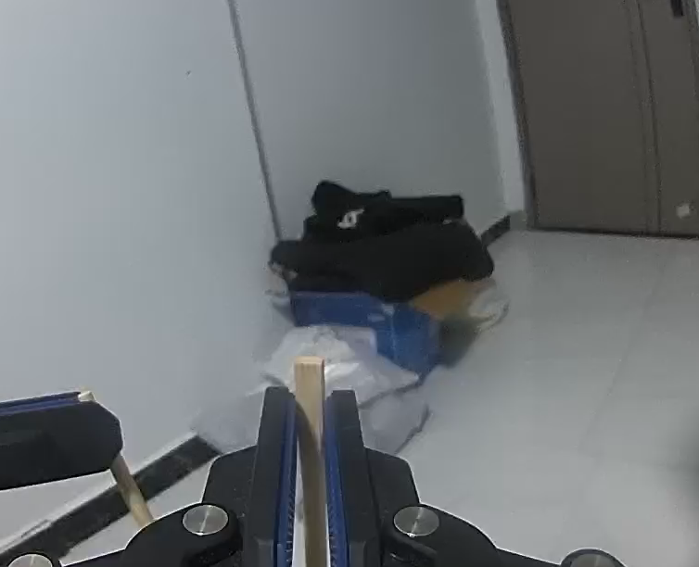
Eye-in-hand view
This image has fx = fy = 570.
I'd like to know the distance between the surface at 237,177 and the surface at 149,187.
They're about 0.24 metres apart.
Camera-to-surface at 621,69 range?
It's about 1.99 metres away.
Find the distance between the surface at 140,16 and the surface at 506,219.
Best guess: 1.88 metres.
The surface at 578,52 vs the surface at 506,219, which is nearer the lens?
Closer: the surface at 578,52
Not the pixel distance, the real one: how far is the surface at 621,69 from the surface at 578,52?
0.20 metres
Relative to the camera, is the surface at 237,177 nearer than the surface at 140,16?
no
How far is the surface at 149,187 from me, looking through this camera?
Its depth is about 1.10 metres.
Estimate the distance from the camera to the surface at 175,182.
Roughly 1.15 metres.
